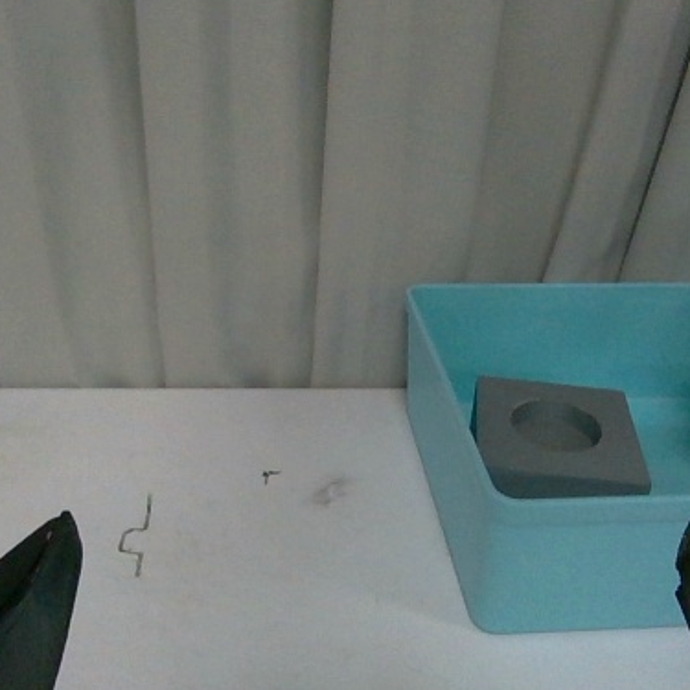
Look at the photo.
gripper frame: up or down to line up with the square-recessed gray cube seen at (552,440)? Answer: Down.
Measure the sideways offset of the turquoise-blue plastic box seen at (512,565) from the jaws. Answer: Right: 3.8 inches.
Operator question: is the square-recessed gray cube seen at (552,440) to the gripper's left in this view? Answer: Nope.
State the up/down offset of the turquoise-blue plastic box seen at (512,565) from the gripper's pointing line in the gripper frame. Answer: Down: 7.7 inches.
